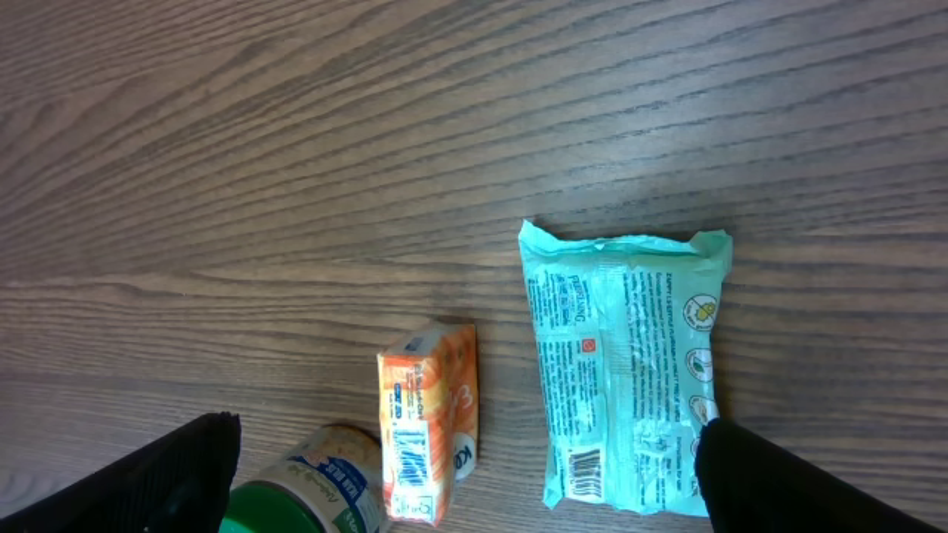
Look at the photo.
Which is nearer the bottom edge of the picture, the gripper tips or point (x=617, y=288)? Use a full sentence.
The gripper tips are nearer the bottom of the picture than point (x=617, y=288).
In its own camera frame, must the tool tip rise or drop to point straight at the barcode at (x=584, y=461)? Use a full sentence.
To point right at the barcode at (x=584, y=461), the image-frame shift for the gripper is down.
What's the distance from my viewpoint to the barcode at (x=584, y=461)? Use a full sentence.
From the look of it, the barcode at (x=584, y=461) is 8 in from the camera.
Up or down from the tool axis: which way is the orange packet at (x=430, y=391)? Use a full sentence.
For pointing at the orange packet at (x=430, y=391), the required vertical shift in the gripper's own frame is down.
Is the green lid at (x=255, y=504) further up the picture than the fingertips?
No.
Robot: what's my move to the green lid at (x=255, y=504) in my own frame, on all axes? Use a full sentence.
In the tool frame, the green lid at (x=255, y=504) is offset from the fingertips by 4 in to the left, 4 in down and 3 in forward.
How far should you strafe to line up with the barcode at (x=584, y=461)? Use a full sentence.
The TCP must translate sideways to align with the barcode at (x=584, y=461), by 2 in to the right.
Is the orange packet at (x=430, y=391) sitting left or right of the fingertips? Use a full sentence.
To center on the orange packet at (x=430, y=391), the arm must translate left.
